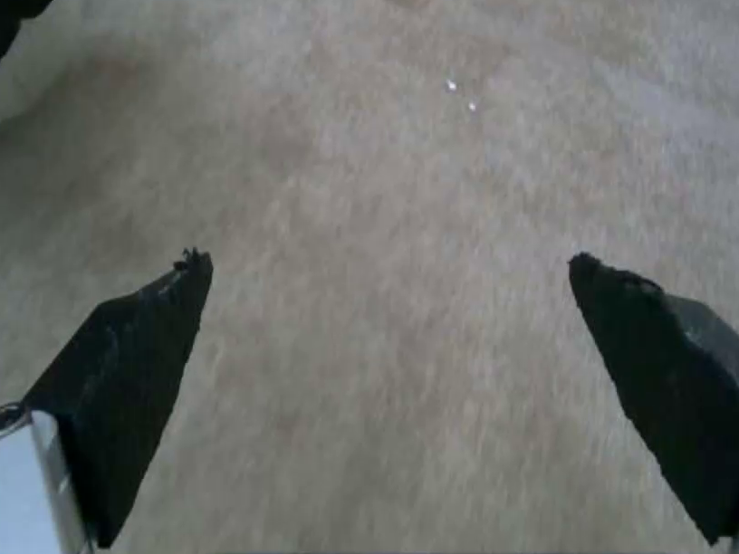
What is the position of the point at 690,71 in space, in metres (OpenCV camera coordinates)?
(0.341, -0.164, 0.472)

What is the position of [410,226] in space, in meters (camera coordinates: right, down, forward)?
(0.032, -0.030, 0.346)

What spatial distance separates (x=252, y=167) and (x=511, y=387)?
0.242m

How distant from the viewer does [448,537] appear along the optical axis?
0.240m

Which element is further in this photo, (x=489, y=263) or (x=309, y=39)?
(x=309, y=39)

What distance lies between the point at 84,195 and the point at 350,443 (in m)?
0.264

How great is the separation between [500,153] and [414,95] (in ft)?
0.312

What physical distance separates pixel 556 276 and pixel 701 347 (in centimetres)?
25.9

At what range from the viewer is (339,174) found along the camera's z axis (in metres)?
0.371

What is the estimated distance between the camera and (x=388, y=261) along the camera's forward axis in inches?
12.97

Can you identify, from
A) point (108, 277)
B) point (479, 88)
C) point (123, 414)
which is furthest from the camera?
point (479, 88)

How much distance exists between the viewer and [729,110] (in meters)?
0.442

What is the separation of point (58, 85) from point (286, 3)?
0.245 m

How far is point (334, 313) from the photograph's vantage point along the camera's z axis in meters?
0.305

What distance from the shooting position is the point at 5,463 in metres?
0.063

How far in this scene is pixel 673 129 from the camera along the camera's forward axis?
42.3 cm

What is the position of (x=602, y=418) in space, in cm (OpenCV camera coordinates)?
(14.5, 6.6, 27.8)

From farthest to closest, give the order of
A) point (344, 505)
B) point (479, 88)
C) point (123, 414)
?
point (479, 88)
point (344, 505)
point (123, 414)

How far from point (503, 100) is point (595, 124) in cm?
8.7

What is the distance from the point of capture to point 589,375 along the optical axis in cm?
29.2

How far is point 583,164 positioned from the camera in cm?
39.3

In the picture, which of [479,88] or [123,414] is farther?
[479,88]

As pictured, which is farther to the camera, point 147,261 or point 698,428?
point 147,261
